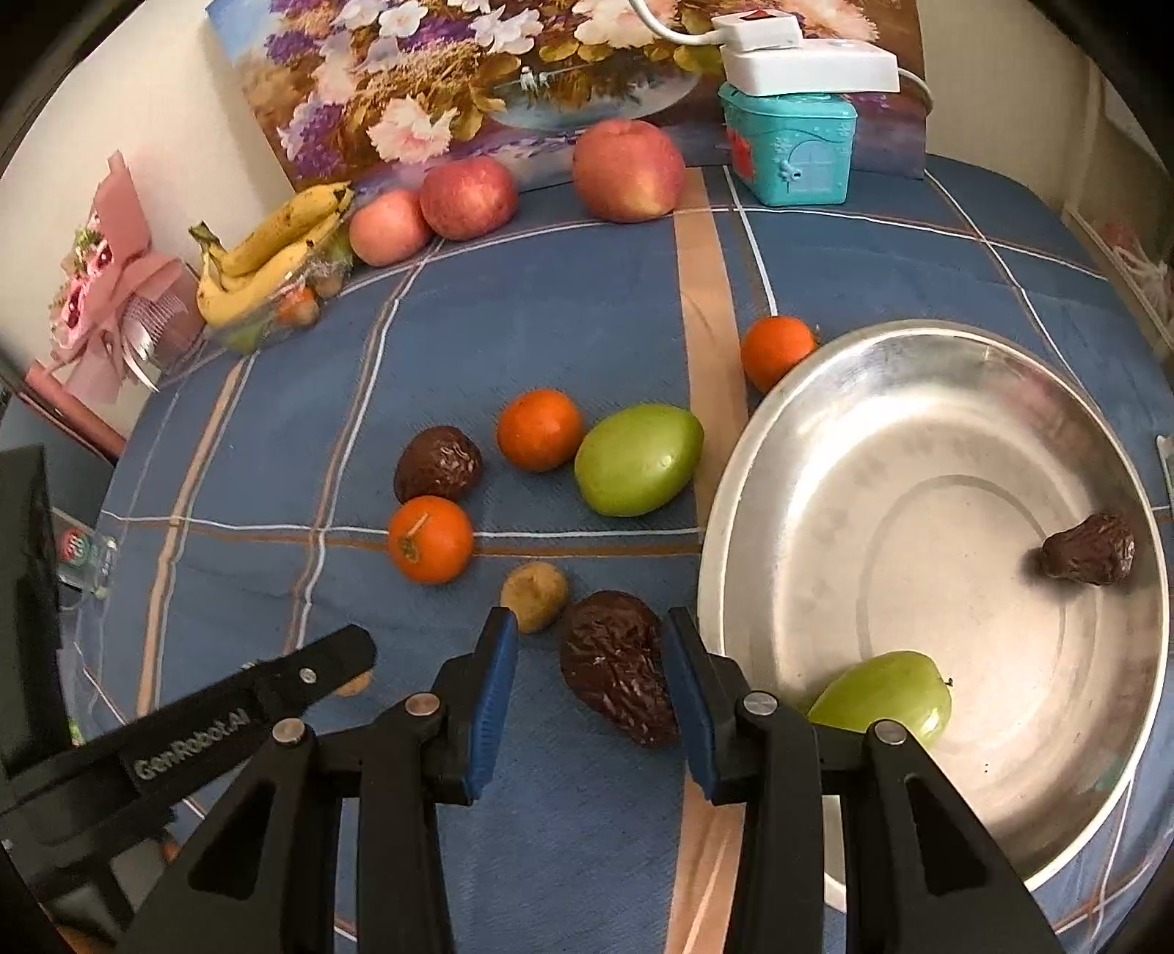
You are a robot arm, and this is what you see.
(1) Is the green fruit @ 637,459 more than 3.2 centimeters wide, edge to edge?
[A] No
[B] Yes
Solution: B
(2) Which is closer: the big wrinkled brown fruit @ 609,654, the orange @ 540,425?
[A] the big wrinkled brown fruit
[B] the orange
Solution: A
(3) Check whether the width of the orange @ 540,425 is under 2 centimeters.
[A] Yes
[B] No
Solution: B
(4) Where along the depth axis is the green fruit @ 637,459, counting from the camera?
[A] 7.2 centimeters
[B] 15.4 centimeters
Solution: B
